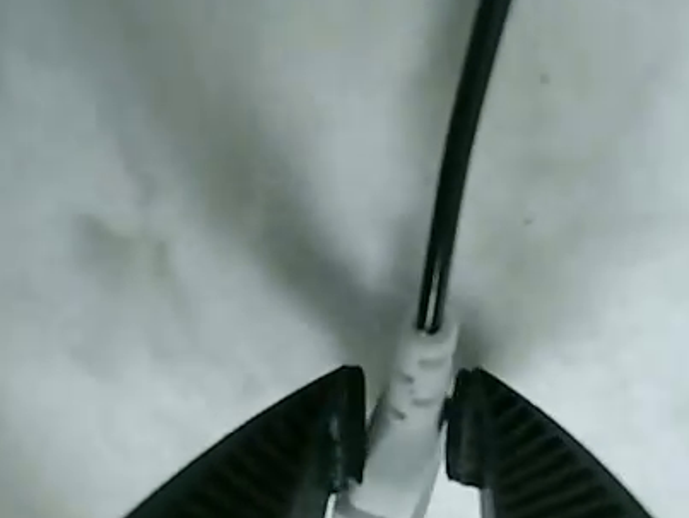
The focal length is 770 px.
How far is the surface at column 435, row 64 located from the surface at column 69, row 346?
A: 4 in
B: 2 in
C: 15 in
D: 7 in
A
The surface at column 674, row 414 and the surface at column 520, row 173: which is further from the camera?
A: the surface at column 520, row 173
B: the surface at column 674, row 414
B
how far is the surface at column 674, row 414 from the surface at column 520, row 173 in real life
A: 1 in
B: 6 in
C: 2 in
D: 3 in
C
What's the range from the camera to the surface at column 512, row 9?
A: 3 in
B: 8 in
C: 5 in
A
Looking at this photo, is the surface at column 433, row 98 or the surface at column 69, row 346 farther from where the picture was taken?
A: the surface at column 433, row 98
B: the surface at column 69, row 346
B
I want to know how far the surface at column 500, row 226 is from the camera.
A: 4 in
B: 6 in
A
